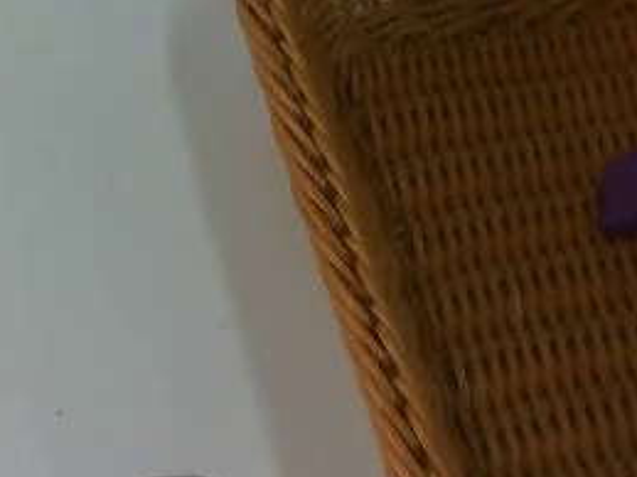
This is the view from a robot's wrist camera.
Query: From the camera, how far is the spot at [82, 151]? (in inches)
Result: 21 in
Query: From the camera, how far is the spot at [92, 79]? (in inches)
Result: 21 in
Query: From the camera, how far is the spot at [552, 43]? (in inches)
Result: 22 in
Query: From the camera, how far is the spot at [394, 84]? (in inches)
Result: 21 in
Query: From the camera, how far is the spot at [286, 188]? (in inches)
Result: 20 in
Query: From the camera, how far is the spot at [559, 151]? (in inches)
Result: 21 in
